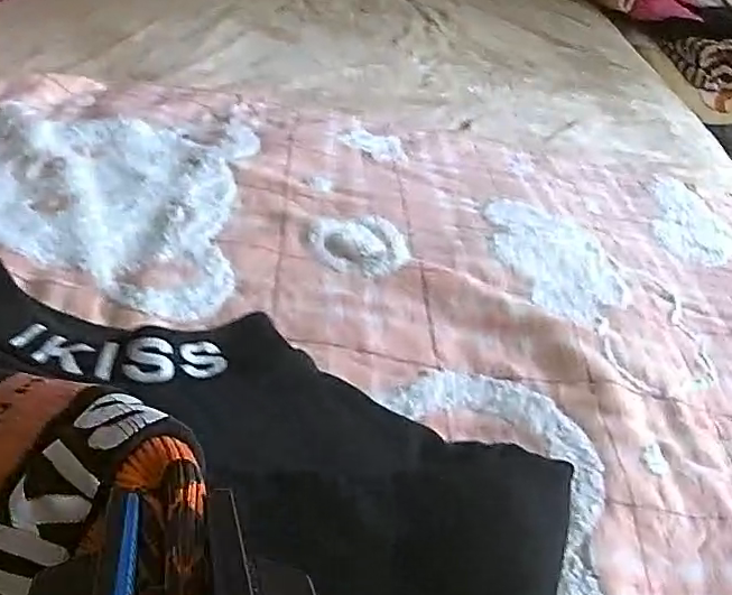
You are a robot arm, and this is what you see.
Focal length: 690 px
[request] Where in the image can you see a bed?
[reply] (682, 324)
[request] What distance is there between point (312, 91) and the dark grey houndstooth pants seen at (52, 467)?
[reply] not visible
